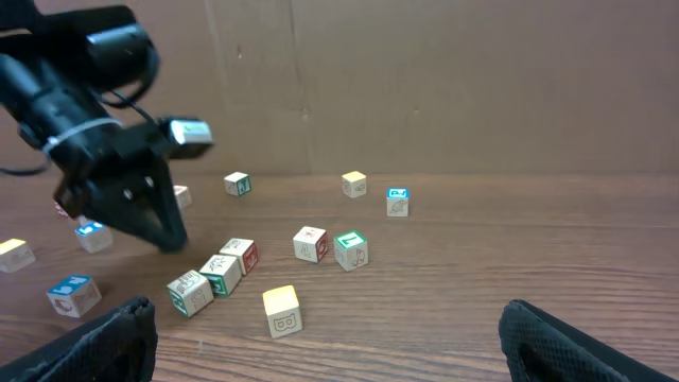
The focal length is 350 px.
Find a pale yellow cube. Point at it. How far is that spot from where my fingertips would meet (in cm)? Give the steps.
Where the fingertips would meet: pixel (335, 316), depth ≈ 9.5 cm
Pale yellow cube: pixel (281, 304), depth ≈ 31.1 cm
Ahead = object depth - fingertip depth = 31.1 - 9.5 = 21.6 cm
Right of the fingertips ≈ -4.9 cm
Down from the fingertips ≈ 6.9 cm
Total distance = √(ahead² + right² + down²) = √(21.6² + (-4.9)² + 6.9²) = 23.2 cm
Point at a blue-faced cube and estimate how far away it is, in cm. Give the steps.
Location: (74, 295)
Edge pixels: (63, 279), (85, 311)
Size in pixels = √((85 - 63)² + (311 - 279)²) = 39 px
Actual size ≈ 4.1 cm
Distance from the camera = focal length × actual size / size in pixels = 350 × 4.1 / 39 = 36.8 cm
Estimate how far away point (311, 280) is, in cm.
38.3
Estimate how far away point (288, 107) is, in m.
0.603
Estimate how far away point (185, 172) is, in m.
0.703
